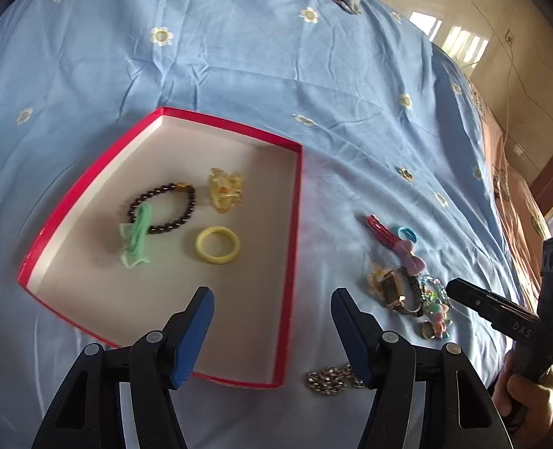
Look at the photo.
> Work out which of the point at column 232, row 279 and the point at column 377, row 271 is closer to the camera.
point at column 232, row 279
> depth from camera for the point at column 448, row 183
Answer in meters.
0.509
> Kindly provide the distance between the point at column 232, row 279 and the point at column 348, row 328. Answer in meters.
0.114
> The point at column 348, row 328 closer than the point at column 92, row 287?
yes
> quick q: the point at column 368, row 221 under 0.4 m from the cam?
yes
